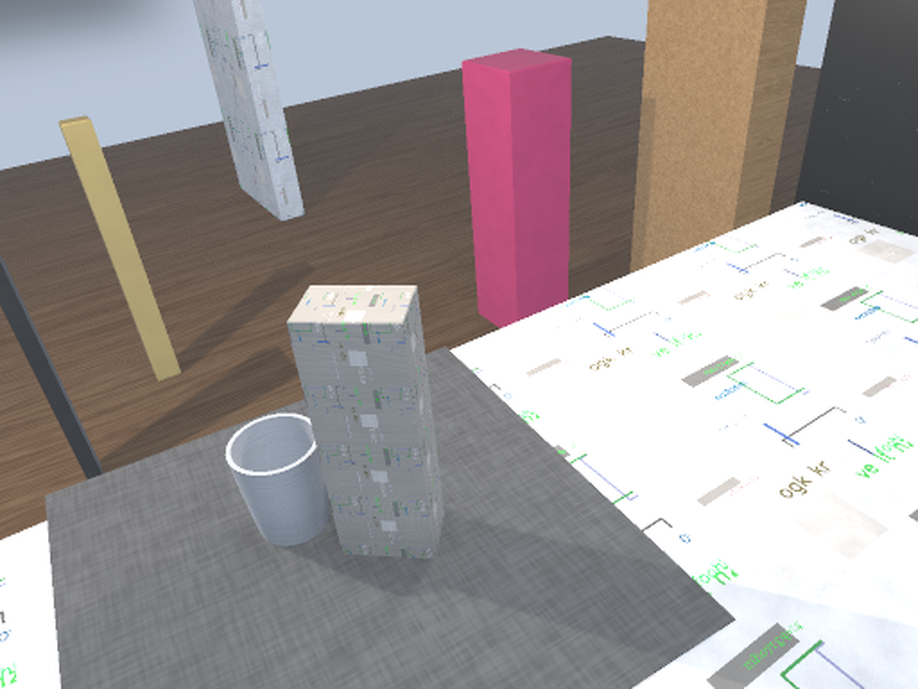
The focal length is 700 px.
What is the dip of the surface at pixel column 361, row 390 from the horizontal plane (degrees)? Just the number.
90
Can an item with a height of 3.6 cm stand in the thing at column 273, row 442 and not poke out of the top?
Yes
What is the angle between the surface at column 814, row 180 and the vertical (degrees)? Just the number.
0
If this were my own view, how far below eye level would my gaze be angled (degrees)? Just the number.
33
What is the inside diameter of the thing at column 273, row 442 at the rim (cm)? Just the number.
6.4
